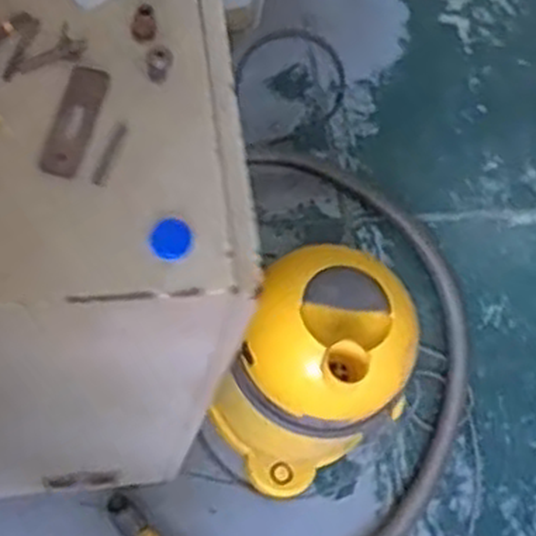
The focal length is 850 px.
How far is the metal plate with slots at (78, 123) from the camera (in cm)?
66.2
